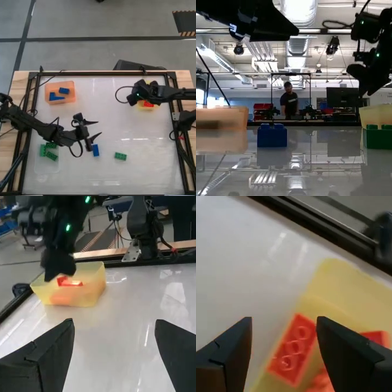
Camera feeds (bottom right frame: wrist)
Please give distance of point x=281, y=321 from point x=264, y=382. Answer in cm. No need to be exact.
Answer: around 6 centimeters
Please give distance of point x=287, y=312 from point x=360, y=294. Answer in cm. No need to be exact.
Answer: around 10 centimeters
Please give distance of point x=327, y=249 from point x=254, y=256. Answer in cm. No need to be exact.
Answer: around 10 centimeters
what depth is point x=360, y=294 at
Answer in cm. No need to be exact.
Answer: around 25 centimeters
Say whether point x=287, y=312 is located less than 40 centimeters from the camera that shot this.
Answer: yes
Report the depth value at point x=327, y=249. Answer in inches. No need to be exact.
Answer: around 10 inches
